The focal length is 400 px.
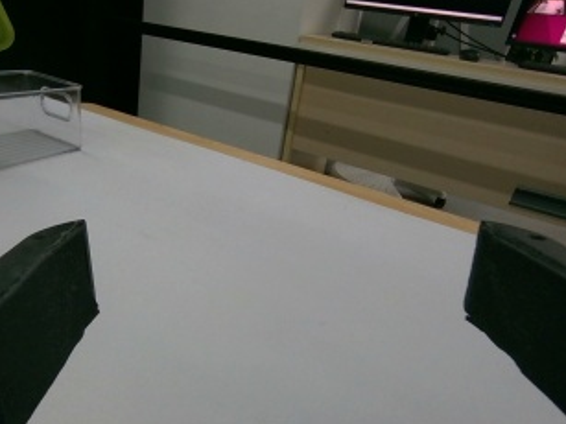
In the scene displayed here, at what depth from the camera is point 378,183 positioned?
6.625 ft

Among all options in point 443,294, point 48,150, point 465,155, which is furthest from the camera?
point 465,155

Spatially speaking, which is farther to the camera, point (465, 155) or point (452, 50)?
point (452, 50)

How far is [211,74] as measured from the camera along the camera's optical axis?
162.1cm

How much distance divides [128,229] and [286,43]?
1309mm

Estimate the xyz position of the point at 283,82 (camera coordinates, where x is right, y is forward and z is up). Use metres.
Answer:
(-0.003, 1.512, 0.489)

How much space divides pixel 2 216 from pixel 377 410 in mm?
301

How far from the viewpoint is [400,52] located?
4.355 feet

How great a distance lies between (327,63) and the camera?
1.132m

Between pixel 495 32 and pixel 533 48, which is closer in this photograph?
pixel 533 48

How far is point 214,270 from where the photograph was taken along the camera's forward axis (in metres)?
0.287

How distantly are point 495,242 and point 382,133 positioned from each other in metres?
1.431

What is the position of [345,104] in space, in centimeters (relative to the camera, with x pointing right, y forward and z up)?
(22.3, 147.8, 39.1)

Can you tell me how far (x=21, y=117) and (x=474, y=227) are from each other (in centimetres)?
50.3

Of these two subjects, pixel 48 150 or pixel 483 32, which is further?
pixel 483 32

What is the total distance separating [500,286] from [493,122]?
1.382 m

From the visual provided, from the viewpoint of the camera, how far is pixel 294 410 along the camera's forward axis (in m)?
0.196

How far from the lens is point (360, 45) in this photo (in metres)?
1.377

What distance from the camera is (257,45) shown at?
1197 millimetres

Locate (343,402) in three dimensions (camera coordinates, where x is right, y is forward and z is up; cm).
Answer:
(3.0, 20.6, -9.7)

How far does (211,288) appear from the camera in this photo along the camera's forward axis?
0.268m

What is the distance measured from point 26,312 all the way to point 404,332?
9.52 inches

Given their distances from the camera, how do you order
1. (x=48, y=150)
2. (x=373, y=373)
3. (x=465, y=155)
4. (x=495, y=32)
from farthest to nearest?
(x=495, y=32), (x=465, y=155), (x=48, y=150), (x=373, y=373)
